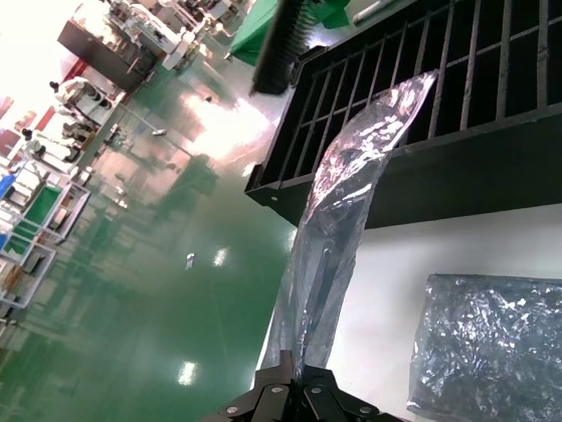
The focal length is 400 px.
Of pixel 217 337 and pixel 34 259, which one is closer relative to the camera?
pixel 217 337

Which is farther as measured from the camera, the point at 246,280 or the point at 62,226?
the point at 62,226

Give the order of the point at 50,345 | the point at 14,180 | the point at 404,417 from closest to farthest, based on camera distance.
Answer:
the point at 404,417 < the point at 50,345 < the point at 14,180

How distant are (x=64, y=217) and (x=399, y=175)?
253.52 inches

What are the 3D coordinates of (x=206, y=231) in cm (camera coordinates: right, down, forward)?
(-57.3, 15.9, 303.6)

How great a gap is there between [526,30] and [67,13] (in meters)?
8.027

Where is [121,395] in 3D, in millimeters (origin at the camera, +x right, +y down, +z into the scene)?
(-1100, 1270, 2657)

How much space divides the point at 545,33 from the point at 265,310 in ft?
6.191

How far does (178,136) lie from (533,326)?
4.716 metres

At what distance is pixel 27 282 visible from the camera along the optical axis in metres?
5.618

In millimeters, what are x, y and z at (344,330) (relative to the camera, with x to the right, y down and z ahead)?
(92, 173, 569)

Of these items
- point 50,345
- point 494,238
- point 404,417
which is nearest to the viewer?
point 404,417

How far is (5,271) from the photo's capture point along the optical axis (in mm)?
5416

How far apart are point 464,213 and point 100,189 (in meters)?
6.384

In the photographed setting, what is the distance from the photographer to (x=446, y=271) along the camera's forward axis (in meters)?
0.508

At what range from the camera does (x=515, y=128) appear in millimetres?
377

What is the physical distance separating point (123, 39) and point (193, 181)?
445.5cm

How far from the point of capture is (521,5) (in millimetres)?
511

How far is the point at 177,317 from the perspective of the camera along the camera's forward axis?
8.826 feet

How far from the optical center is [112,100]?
4.232 metres

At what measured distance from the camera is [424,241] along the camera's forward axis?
0.555m

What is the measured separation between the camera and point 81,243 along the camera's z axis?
531.3cm
